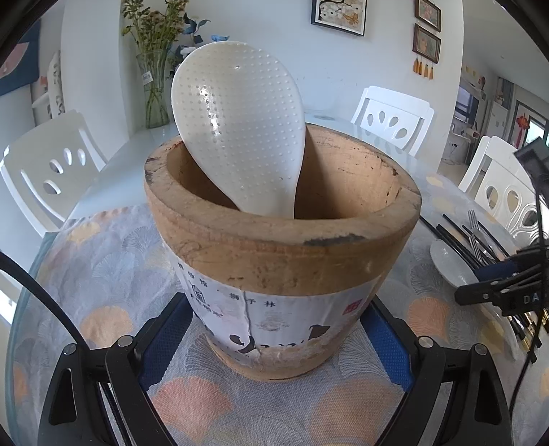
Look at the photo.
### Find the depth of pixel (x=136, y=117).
Approximately 23.5 inches

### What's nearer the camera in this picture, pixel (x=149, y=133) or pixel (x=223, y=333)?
Pixel (x=223, y=333)

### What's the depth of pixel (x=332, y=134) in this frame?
Approximately 3.9 inches

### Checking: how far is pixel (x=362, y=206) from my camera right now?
Approximately 3.7 inches

